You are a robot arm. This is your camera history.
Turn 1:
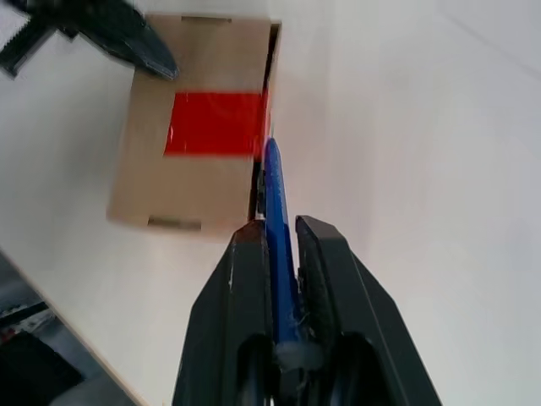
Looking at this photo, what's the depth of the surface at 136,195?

171 mm

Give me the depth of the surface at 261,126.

172 mm

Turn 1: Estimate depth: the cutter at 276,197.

100 mm

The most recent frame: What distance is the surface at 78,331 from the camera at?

239 mm

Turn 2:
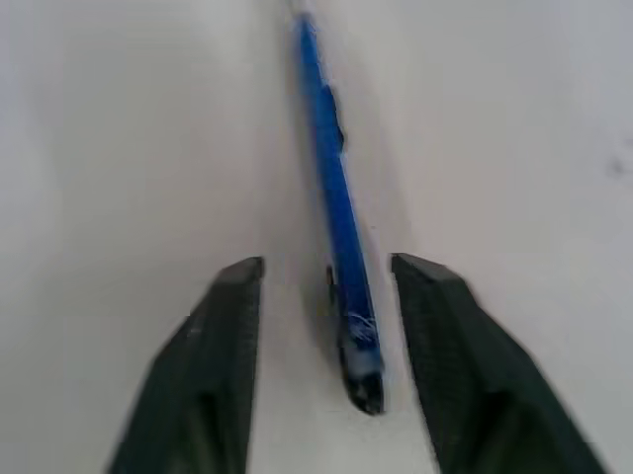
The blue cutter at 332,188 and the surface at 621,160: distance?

105 mm

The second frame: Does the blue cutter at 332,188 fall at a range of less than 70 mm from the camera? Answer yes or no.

No

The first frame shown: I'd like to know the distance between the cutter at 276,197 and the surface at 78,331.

219 mm

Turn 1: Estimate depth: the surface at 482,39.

260 mm

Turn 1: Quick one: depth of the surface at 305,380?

61 mm

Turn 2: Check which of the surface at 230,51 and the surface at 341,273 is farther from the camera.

The surface at 230,51

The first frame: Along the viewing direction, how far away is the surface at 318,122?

251 mm

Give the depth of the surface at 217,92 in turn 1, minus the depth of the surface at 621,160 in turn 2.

49 mm

